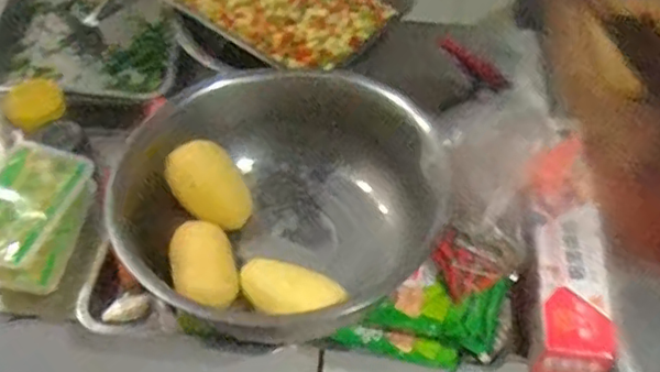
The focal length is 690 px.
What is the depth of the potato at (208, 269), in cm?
75.6
